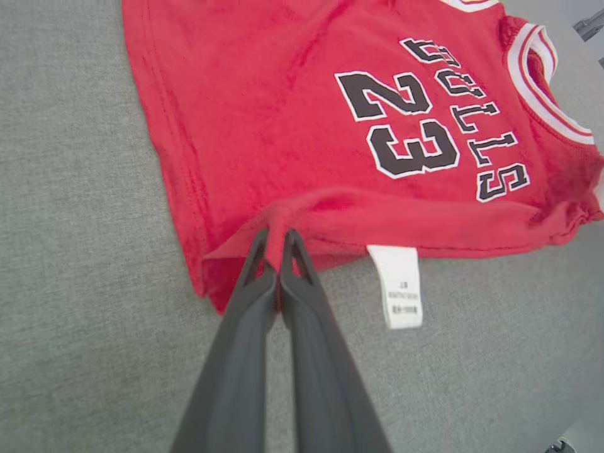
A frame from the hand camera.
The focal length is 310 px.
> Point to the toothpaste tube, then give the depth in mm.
I can't spot any toothpaste tube.
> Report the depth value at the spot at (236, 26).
It's 213 mm away.
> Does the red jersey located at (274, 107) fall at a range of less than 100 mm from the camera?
No.
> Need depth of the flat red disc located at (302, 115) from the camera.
I don't see any flat red disc in this image.
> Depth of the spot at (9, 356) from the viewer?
That's 127 mm.
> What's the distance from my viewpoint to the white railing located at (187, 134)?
I'd need a view that shows the white railing, and this one doesn't.
